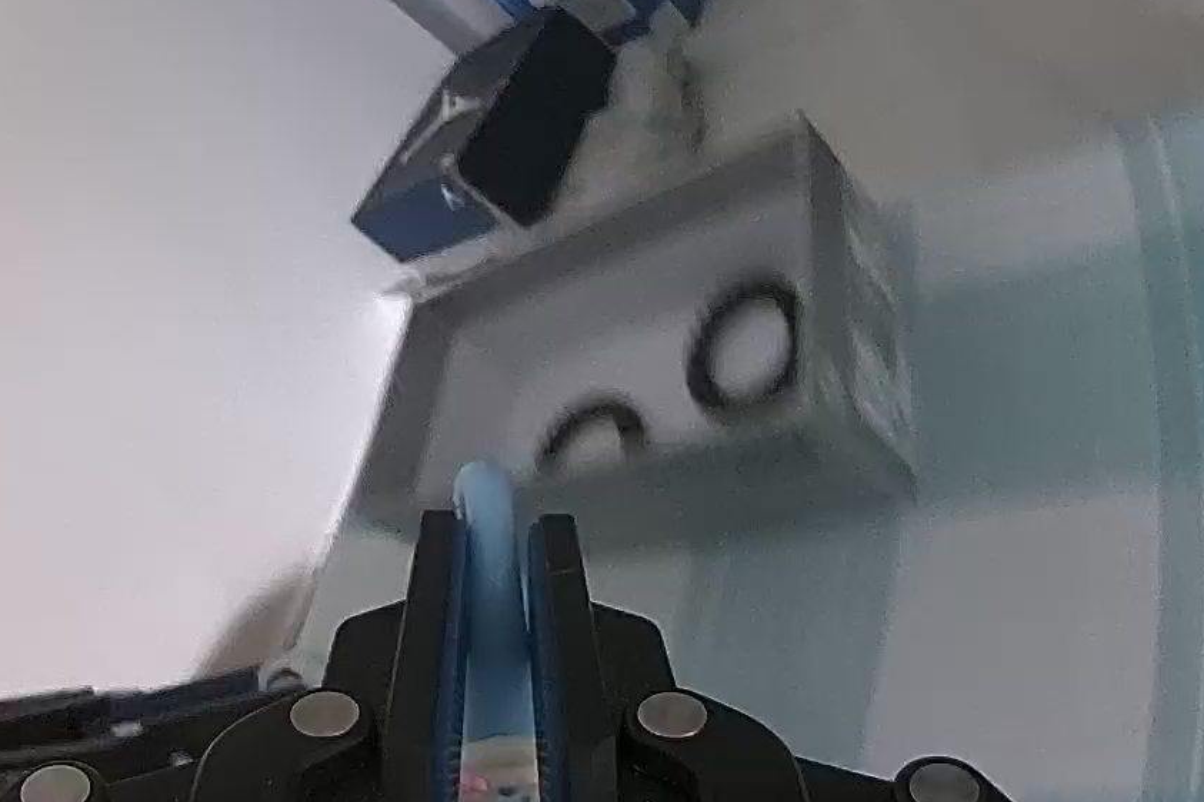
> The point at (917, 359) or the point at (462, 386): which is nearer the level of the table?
Of the point at (917, 359) and the point at (462, 386), the point at (917, 359) is lower.
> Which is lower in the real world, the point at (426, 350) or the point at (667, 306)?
The one that's lower is the point at (667, 306).
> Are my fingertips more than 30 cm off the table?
no
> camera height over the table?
The lens's height over the table is 20.9 cm.
